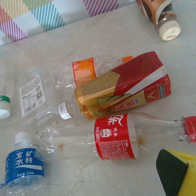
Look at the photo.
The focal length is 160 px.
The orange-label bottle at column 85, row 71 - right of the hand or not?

yes

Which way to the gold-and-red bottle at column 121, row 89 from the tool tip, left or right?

right

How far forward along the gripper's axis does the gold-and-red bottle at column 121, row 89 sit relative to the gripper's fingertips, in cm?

approximately 14.5 cm

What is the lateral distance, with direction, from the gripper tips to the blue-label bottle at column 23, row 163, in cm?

left by 8.4 cm

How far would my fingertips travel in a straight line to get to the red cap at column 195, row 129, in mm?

approximately 163 mm

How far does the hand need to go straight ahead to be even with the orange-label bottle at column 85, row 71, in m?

approximately 0.222 m

